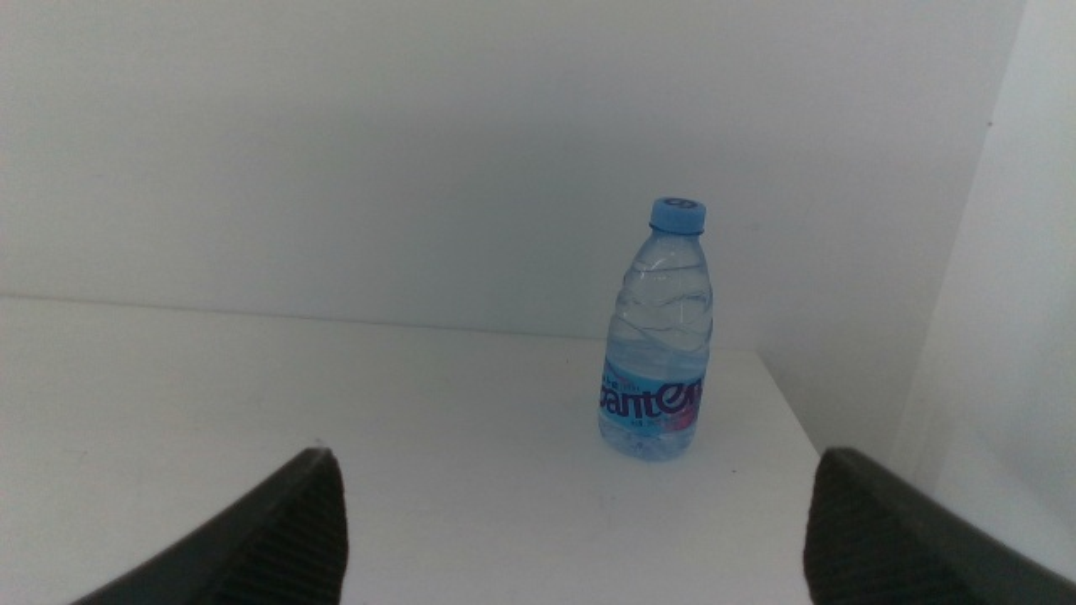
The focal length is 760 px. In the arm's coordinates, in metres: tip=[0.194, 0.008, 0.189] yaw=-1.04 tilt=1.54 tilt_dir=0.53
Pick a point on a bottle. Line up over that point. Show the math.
Bottle: pixel (663, 316)
Where the gripper would land: below the picture
Error right in the picture ~ 0.074 m
Error up in the picture ~ 0.307 m
Picture right, in the arm's axes = (cos(yaw), sin(yaw)) = (cos(-1.04), sin(-1.04)) = (0.506, -0.862)
Picture up, in the arm's axes = (-sin(yaw), cos(yaw)) = (0.862, 0.506)
Move = error right * picture right + error up * picture up = 0.074 * (0.506, -0.862) + 0.307 * (0.862, 0.506) = (0.302, 0.092) m
Target = tip + move = (0.194, 0.008) + (0.302, 0.092) = (0.496, 0.100) m
Length of the move = sqrt(0.302**2 + 0.092**2) = 0.316 m
Lined up already (within 0.02 m)? 0.316 >= 0.02, so no
